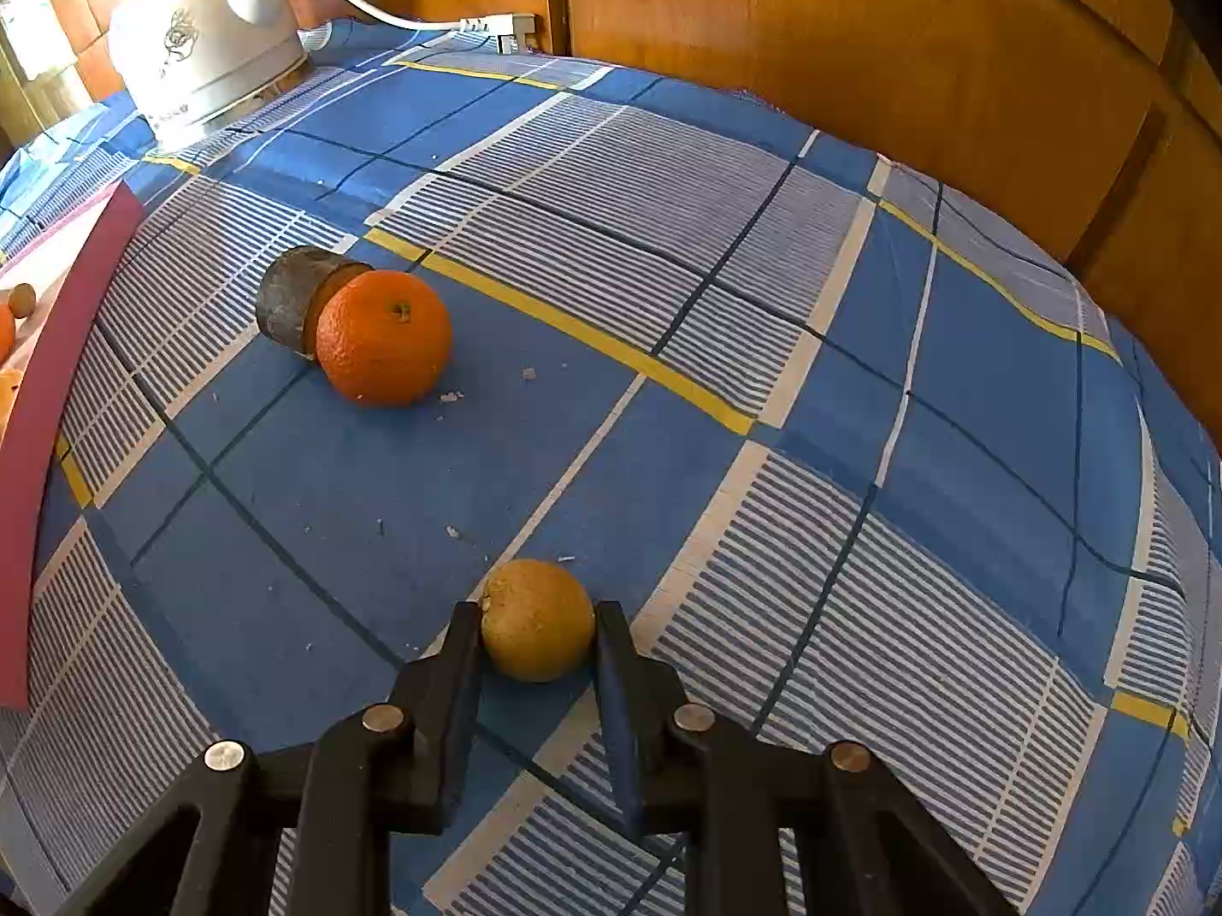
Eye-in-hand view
<question>Rotating the image by a half turn, which half holds the blue checked cloth at (x=847, y=393), left or right? Answer in JSON.</question>
<answer>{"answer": "left"}</answer>
<question>Which of the small yellow fruit at (x=540, y=619) or the orange at (x=384, y=338) survives longer if the picture is cropped downward from its top? Answer in JSON.</question>
<answer>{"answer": "the small yellow fruit"}</answer>
